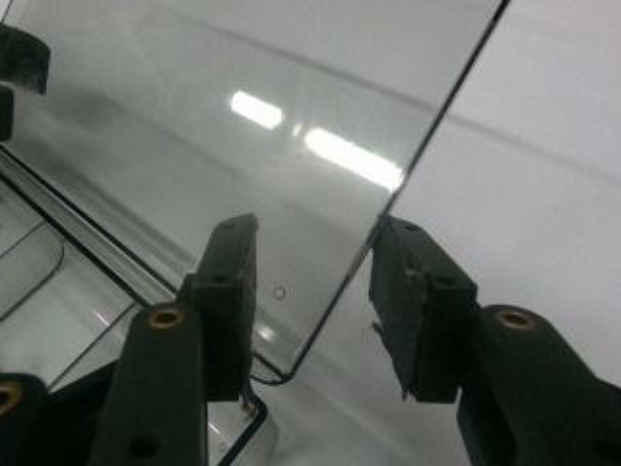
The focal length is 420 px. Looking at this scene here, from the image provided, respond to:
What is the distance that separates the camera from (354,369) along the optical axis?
0.476ft

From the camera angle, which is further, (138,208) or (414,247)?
(138,208)

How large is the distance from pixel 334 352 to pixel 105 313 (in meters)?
0.090

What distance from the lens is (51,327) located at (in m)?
0.157

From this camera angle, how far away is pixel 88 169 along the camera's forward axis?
206 mm

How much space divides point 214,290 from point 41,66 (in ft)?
0.568

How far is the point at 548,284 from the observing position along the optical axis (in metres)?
0.159

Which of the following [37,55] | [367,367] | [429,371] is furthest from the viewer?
[37,55]

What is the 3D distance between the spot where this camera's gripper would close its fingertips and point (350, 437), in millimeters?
61

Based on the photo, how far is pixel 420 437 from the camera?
0.133m

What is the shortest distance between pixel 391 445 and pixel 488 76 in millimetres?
185

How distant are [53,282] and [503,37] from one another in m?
0.260

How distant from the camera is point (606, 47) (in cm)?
23.1

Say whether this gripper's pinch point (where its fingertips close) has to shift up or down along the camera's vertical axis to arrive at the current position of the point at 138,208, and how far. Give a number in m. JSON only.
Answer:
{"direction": "up", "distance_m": 0.020}

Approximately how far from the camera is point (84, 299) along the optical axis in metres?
0.163

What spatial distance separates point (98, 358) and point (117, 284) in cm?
3.0

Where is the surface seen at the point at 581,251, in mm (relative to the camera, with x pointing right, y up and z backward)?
(101, -7, -166)

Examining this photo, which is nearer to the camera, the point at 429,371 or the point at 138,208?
the point at 429,371

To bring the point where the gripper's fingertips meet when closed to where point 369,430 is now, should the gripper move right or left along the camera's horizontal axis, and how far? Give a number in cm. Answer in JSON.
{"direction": "right", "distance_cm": 2.0}

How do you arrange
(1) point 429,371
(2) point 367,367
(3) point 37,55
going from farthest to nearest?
(3) point 37,55, (2) point 367,367, (1) point 429,371

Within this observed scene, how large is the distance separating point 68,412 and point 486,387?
6.1cm

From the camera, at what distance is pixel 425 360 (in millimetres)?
76

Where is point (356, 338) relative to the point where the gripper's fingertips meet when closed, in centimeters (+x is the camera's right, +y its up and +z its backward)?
(1.7, -2.9, -3.9)

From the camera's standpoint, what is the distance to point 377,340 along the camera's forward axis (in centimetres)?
15.0

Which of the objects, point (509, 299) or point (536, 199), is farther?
point (536, 199)

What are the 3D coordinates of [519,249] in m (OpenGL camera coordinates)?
(0.079, -0.006, -0.168)

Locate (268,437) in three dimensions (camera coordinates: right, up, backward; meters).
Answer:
(-0.013, -0.065, -0.132)
